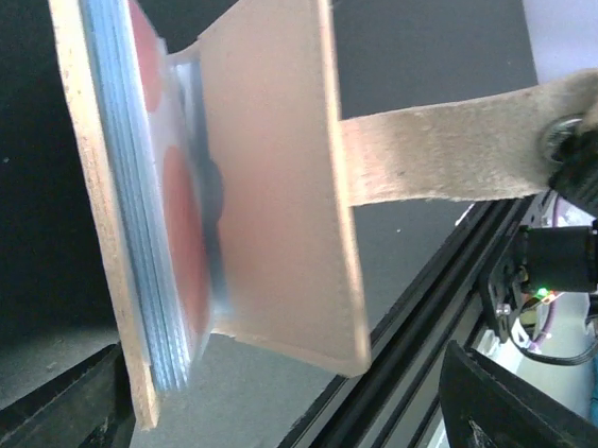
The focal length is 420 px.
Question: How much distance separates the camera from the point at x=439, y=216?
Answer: 12.4 inches

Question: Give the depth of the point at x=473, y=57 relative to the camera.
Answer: 15.4 inches

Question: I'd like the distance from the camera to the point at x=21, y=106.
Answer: 4.7 inches

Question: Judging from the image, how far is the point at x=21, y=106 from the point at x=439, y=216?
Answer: 10.8 inches

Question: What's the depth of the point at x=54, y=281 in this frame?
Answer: 4.8 inches

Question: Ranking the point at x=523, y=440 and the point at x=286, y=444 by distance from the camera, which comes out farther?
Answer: the point at x=286, y=444

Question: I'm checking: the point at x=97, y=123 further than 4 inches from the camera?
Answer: no

